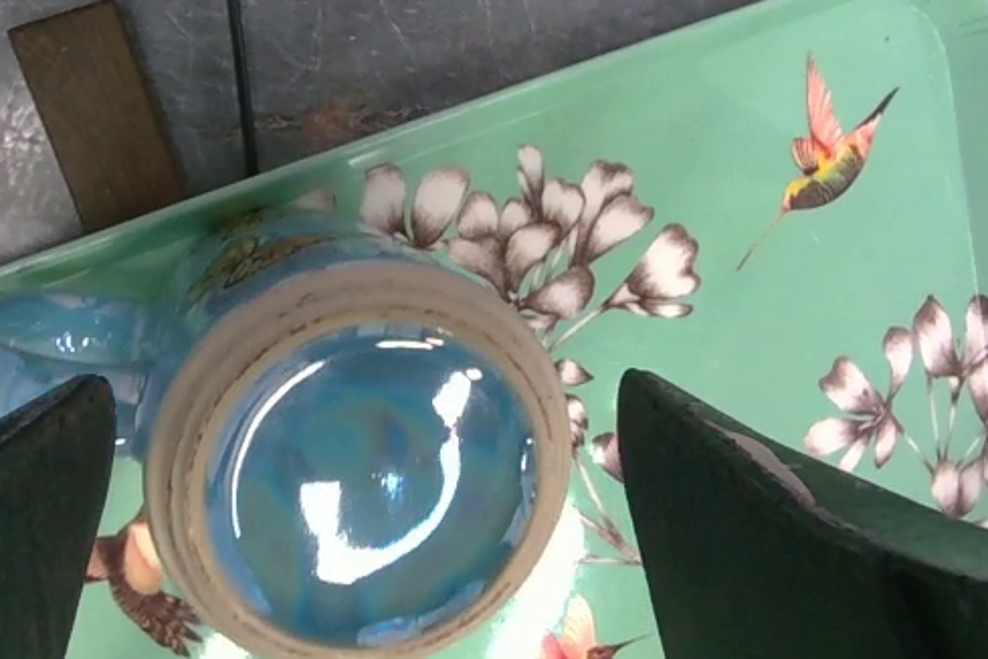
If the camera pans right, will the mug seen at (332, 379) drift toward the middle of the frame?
no
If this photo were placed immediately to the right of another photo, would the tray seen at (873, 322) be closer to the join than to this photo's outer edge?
no
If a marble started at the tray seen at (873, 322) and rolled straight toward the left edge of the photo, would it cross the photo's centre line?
yes
